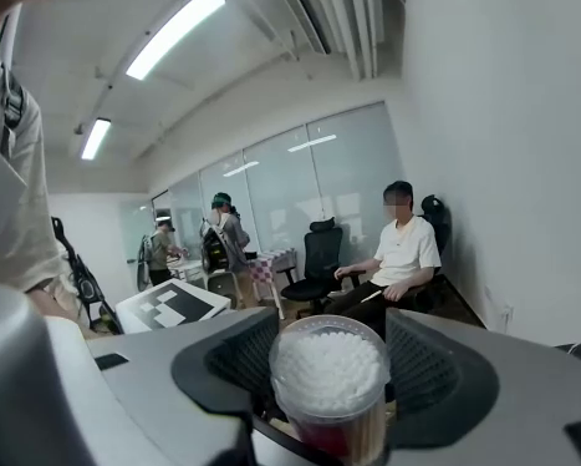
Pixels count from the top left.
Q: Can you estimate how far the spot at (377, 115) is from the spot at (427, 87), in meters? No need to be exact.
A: That's roughly 0.95 meters.
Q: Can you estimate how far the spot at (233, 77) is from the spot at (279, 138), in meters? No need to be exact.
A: That's roughly 1.43 meters.
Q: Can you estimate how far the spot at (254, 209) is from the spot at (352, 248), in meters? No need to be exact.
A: That's roughly 1.68 meters.
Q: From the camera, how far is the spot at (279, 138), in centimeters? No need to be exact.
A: Depth: 271 centimeters.
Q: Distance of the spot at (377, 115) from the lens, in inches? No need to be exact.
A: 80 inches from the camera.
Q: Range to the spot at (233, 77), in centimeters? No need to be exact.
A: Roughly 260 centimeters from the viewpoint.
